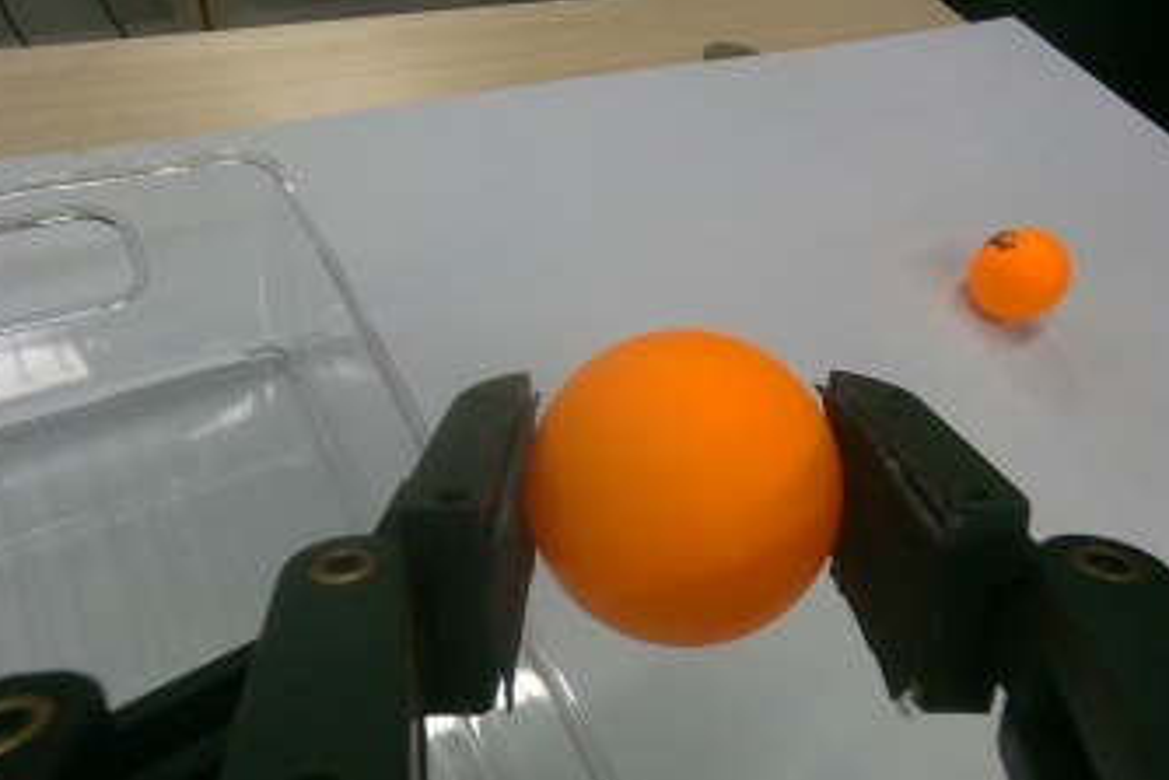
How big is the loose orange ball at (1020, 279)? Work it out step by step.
Real span: about 4.0 cm
Opposite edges: (984, 243), (1051, 310)
Span in pixels = sqrt((1051 - 984)^2 + (310 - 243)^2) = 95 px
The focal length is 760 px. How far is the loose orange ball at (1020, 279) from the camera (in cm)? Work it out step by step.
Distance from the camera = focal length * real span / span in pixels = 760 * 4.0 / 95 = 32.0 cm
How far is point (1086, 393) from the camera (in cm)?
32.9
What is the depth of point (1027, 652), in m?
0.068
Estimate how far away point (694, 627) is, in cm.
8.1
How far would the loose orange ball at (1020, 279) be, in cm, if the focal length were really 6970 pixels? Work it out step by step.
Distance from the camera = focal length * real span / span in pixels = 6970 * 4.0 / 95 = 293.5 cm
